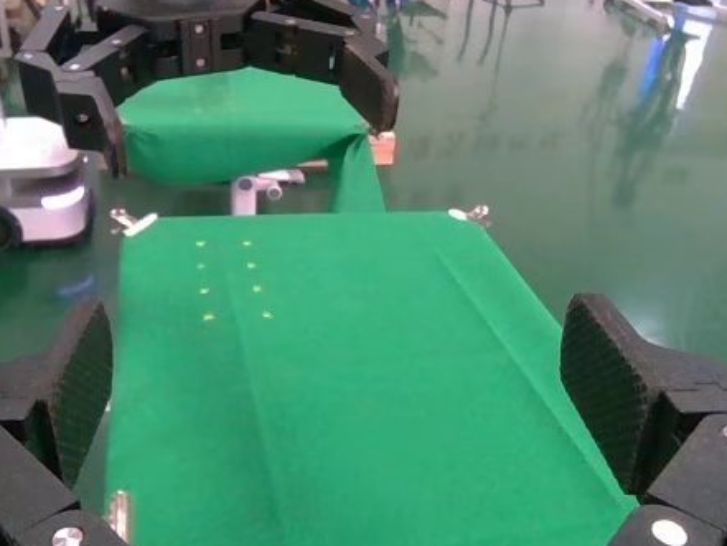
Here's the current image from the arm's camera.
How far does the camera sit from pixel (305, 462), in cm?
Roughly 69.5cm from the viewpoint.
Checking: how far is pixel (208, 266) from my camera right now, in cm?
Maybe 97.5cm.
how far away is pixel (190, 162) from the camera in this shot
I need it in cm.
I'd estimate 137.2cm.
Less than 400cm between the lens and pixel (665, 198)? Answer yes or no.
yes
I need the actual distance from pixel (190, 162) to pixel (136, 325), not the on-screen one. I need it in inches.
It comes to 23.2in.
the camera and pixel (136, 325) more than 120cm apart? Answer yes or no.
no
